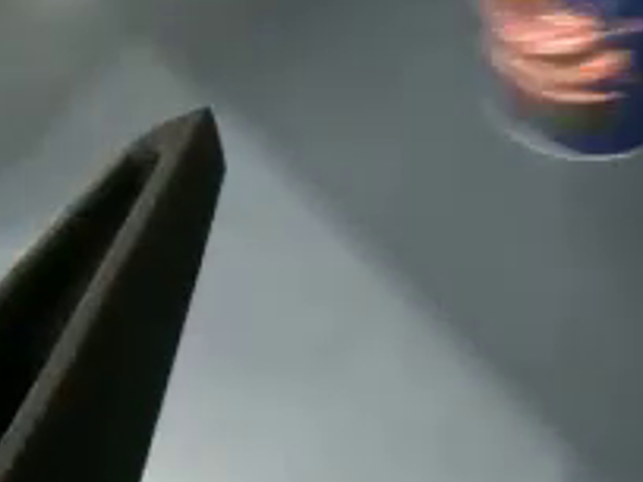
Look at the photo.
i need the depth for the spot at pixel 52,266 Approximately 0.103 metres
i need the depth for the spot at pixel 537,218 Approximately 0.308 metres
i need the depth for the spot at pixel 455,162 Approximately 0.321 metres
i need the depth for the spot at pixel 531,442 Approximately 0.285 metres
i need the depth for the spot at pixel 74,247 Approximately 0.105 metres
